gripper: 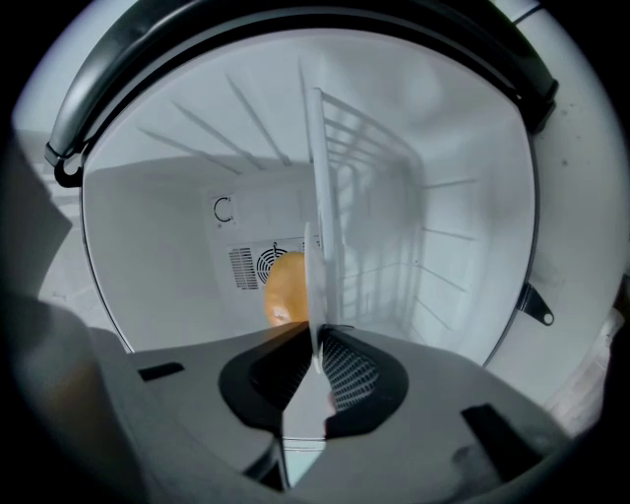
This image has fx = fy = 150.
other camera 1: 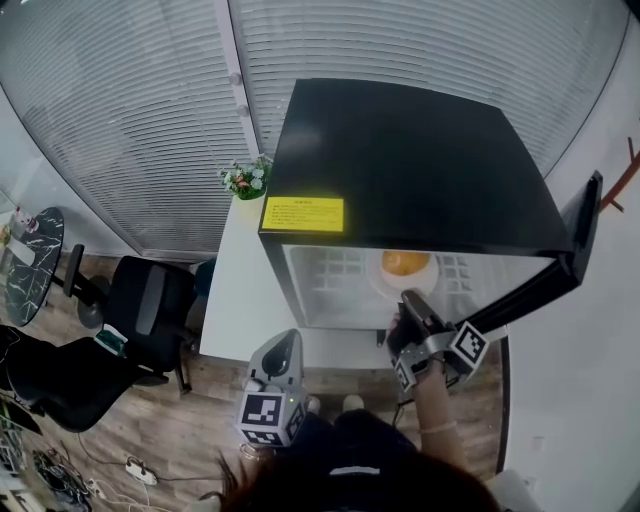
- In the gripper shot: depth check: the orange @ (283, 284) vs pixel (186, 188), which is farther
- pixel (186, 188)
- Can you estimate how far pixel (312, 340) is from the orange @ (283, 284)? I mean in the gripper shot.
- approx. 6.0 cm
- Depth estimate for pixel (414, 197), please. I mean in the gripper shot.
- approx. 21.5 cm
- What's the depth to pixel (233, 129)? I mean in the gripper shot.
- approx. 9.6 cm
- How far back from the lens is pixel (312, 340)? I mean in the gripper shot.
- approx. 9.6 cm
